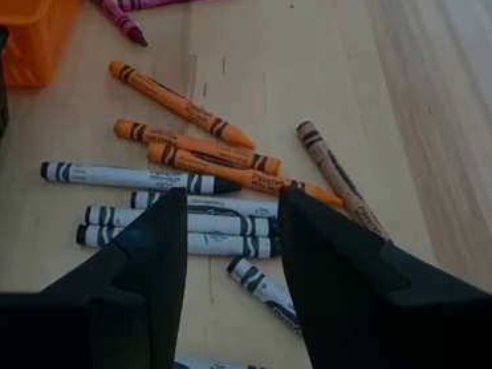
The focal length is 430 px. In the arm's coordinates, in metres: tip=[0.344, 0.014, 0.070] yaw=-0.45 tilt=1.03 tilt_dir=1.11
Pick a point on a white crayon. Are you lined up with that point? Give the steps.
White crayon: at (239, 224)
Spot straight below the gripper: (215, 302)
Offset right in the image: about 0.011 m
Offset up in the image: about 0.031 m
Image right, in the arm's axes = (cos(yaw), sin(yaw)) = (cos(-0.45), sin(-0.45)) = (0.900, -0.435)
Image up, in the arm's axes = (-sin(yaw), cos(yaw)) = (0.435, 0.900)
Move = offset right * image right + offset up * image up = 0.011 * (0.900, -0.435) + 0.031 * (0.435, 0.900) = (0.023, 0.023) m
Target = tip + move = (0.344, 0.014) + (0.023, 0.023) = (0.367, 0.037) m
Distance to move = sqrt(0.023^2 + 0.023^2) = 0.033 m
Lined up (within 0.02 m)? 0.033 >= 0.02, so no
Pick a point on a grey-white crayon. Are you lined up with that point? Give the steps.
Grey-white crayon: at (246, 274)
Spot straight below the gripper: (215, 302)
Offset right in the image: about 0.012 m
Offset up in the image: about 0.009 m
Image right, in the arm's axes = (cos(yaw), sin(yaw)) = (cos(-0.45), sin(-0.45)) = (0.900, -0.435)
Image up, in the arm's axes = (-sin(yaw), cos(yaw)) = (0.435, 0.900)
Move = offset right * image right + offset up * image up = 0.012 * (0.900, -0.435) + 0.009 * (0.435, 0.900) = (0.015, 0.003) m
Target = tip + move = (0.344, 0.014) + (0.015, 0.003) = (0.359, 0.017) m
Distance to move = sqrt(0.015^2 + 0.003^2) = 0.015 m
Lined up (within 0.02 m)? 0.015 < 0.02, so yes
